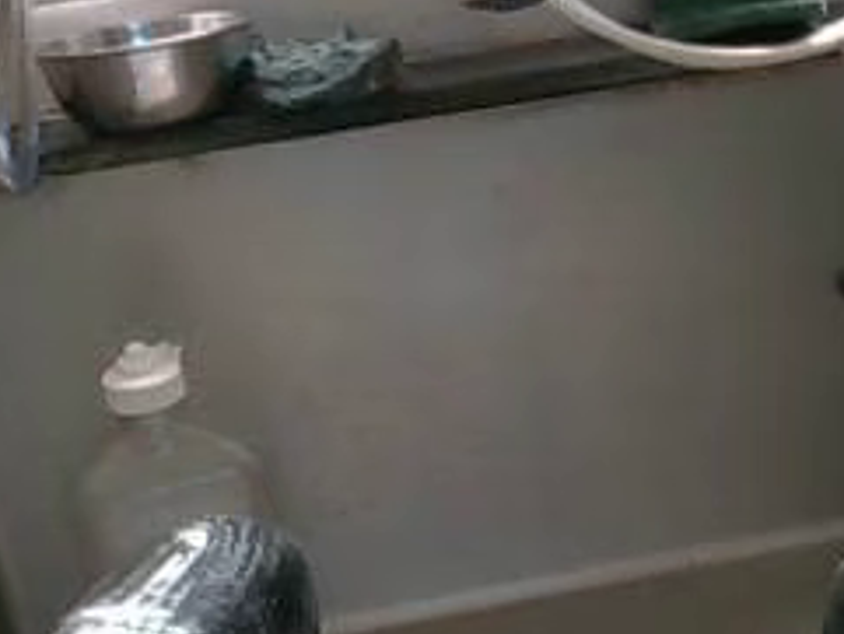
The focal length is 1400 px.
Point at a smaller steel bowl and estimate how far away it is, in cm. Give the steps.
Position in the image: (141, 75)
Edge pixels: (52, 90), (246, 57)
Apparent size = √((246 - 52)² + (90 - 57)²) = 197 px
Physical size ≈ 7.4 cm
Depth = focal length × physical size / apparent size = 1400 × 7.4 / 197 = 52.6 cm
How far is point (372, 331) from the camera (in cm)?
58.1
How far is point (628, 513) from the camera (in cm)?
63.7
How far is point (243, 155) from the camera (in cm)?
54.3
